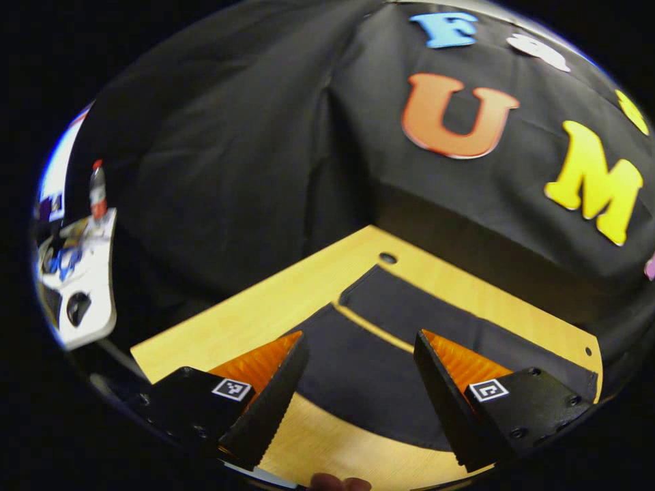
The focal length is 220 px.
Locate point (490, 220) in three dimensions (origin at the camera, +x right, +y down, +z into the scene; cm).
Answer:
(40.8, -7.6, 43.6)

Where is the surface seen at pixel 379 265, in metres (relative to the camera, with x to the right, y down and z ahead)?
(0.115, 0.052, 0.477)

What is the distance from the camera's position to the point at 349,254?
50.8cm

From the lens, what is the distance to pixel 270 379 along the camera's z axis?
3.39 inches

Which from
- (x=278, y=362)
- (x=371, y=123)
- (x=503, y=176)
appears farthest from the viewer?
(x=371, y=123)

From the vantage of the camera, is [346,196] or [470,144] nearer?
[470,144]

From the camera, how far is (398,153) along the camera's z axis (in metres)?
0.528

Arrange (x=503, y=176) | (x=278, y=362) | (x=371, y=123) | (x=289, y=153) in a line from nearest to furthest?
1. (x=278, y=362)
2. (x=503, y=176)
3. (x=371, y=123)
4. (x=289, y=153)

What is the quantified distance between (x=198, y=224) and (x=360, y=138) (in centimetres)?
61.6

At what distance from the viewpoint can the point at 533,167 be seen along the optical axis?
1.062 feet

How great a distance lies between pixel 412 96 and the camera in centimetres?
44.2

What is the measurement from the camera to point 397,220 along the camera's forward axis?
59.1 cm

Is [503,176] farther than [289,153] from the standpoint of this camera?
No

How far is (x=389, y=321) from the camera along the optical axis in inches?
13.11

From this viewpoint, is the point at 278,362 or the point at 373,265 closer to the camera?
the point at 278,362

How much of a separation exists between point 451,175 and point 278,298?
0.511 metres

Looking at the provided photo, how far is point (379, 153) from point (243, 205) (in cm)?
48.7

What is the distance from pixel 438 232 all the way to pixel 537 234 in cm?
28.7

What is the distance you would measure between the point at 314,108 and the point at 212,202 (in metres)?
0.513

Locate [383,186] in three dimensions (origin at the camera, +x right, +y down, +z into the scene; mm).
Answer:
(152, -191, 581)

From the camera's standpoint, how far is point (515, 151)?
13.40 inches

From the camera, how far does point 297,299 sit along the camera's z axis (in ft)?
1.173

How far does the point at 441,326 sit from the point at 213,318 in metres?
0.383
